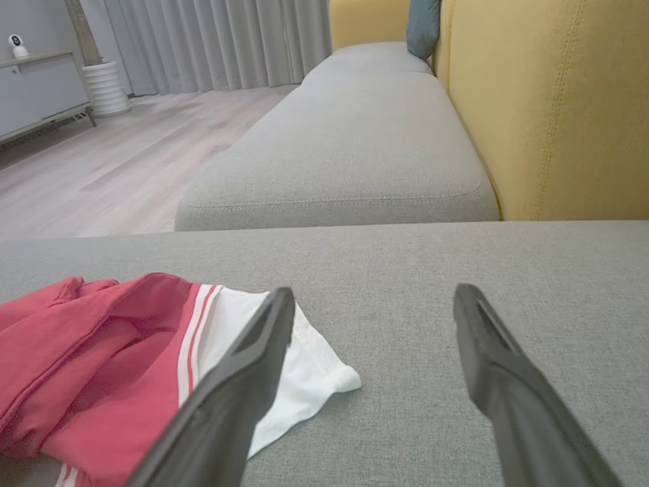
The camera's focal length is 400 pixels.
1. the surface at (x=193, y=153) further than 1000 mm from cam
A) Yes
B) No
A
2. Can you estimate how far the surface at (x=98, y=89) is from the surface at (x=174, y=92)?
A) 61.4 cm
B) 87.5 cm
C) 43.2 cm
B
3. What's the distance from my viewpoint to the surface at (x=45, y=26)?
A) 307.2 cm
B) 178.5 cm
A
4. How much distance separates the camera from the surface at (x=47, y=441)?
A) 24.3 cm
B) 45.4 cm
A
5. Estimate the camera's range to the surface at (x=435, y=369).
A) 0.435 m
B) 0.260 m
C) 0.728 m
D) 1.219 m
B
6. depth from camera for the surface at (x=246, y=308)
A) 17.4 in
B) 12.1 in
B
